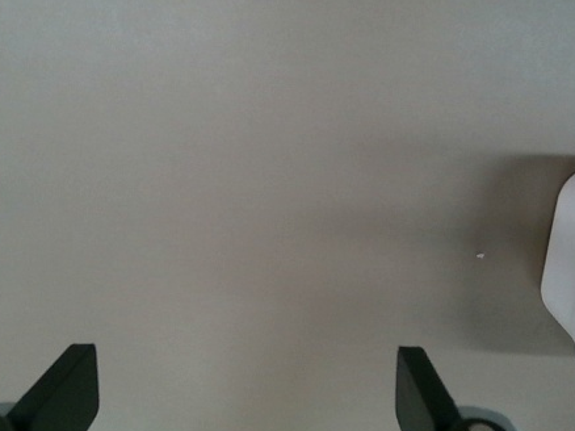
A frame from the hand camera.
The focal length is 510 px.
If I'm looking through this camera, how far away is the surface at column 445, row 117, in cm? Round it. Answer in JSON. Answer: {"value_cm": 58}
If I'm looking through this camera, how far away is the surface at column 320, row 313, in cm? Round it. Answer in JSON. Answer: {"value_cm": 65}
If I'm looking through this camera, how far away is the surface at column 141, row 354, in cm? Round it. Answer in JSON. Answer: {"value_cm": 67}
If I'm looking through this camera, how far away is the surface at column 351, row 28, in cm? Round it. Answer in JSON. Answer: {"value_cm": 56}
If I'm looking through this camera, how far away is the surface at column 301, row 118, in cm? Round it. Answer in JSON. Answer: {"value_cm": 58}
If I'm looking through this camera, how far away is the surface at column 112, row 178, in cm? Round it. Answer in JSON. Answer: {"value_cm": 60}
